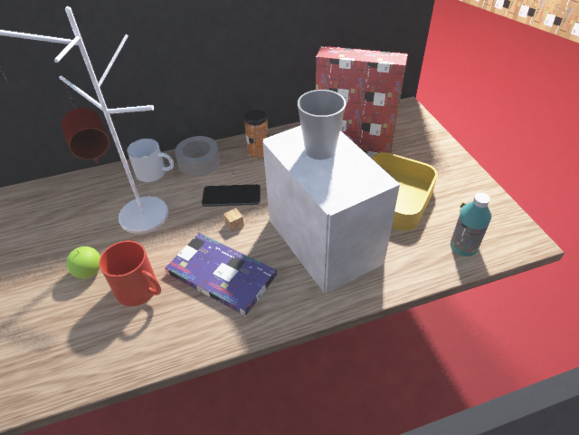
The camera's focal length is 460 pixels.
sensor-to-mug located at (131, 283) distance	916 mm
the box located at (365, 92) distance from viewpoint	1104 mm
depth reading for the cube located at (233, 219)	1084 mm
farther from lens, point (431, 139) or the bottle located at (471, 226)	point (431, 139)
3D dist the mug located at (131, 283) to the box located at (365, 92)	678 mm
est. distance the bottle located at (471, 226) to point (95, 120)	860 mm
